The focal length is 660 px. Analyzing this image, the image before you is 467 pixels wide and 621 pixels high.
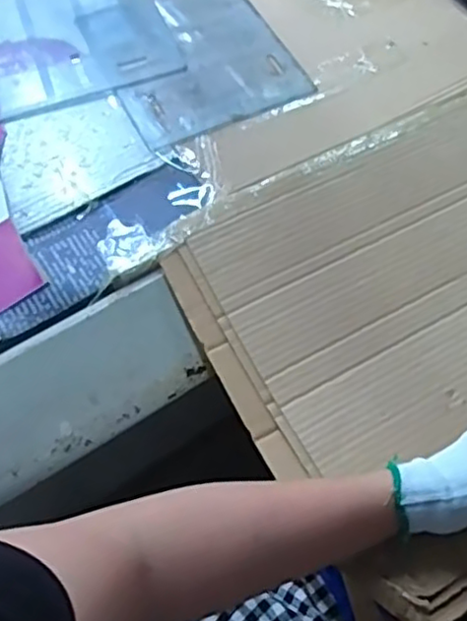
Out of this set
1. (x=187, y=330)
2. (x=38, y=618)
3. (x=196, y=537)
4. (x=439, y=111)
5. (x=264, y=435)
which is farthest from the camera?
(x=439, y=111)

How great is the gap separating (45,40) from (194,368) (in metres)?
0.42

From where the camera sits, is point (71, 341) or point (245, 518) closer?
point (245, 518)

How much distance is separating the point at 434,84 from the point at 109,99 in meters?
0.36

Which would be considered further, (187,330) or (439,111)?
(439,111)

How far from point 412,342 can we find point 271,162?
0.23m

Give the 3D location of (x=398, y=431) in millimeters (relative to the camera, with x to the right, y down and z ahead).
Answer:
(129, 95, 514)

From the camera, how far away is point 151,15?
2.443 feet

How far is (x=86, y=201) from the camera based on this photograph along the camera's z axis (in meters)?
0.64

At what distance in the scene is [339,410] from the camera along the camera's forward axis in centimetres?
52.6

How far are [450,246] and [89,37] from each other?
45.6cm

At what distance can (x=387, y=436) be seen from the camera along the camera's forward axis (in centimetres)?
51.2

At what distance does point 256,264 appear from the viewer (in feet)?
1.89

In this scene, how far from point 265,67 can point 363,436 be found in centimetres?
41.7

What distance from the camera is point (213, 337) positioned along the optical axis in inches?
22.06

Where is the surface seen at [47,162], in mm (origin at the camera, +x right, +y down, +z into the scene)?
(-186, -149, 664)

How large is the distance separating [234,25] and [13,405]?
481 millimetres

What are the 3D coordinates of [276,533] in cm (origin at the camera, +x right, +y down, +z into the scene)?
(2.6, 13.4, 40.2)

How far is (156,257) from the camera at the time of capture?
0.58 metres

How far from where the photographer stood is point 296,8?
757 millimetres

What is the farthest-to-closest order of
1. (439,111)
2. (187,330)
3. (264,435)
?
(439,111), (187,330), (264,435)

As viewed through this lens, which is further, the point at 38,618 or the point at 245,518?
the point at 245,518

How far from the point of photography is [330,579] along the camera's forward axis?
554mm
